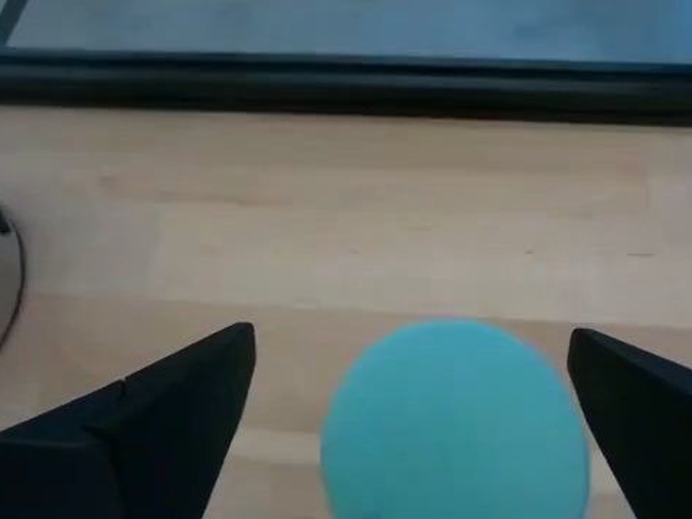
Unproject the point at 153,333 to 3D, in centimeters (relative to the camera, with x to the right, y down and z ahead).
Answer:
(-7.7, 3.0, 19.0)

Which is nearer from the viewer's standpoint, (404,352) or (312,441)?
(404,352)

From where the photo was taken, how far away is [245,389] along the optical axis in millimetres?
103

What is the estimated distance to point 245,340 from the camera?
10.3 cm

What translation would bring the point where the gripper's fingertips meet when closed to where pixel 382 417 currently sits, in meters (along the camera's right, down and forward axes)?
(-0.009, 0.006, -0.033)

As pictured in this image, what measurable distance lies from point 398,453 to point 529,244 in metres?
0.143

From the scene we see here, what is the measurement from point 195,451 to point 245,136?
6.89 inches

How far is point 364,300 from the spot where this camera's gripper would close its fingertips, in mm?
81

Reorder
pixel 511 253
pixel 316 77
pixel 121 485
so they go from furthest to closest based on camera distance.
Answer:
pixel 316 77 → pixel 511 253 → pixel 121 485

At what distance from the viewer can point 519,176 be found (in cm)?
20.7

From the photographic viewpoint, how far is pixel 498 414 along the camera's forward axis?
7.5cm

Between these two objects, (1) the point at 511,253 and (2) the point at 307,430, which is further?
(1) the point at 511,253

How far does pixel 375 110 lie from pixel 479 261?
91 millimetres

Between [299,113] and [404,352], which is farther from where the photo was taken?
[299,113]

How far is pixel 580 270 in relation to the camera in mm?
187

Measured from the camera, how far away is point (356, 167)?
216 millimetres

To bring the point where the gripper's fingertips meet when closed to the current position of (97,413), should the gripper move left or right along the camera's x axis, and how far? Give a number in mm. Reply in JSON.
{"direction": "left", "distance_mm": 49}

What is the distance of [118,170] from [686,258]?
0.255m

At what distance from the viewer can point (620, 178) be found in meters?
0.203

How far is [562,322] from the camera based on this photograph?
179mm

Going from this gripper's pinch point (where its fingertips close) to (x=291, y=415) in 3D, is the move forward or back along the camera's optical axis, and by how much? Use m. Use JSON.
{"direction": "forward", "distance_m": 0.064}

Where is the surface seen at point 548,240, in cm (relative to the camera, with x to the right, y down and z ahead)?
(8.6, -0.8, 19.4)

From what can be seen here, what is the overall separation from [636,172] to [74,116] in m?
0.273

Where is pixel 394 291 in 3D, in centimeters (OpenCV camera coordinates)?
(2.0, 1.3, 19.0)

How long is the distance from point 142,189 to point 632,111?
23.2cm

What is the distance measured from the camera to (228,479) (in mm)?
165

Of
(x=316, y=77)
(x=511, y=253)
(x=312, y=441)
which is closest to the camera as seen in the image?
(x=312, y=441)
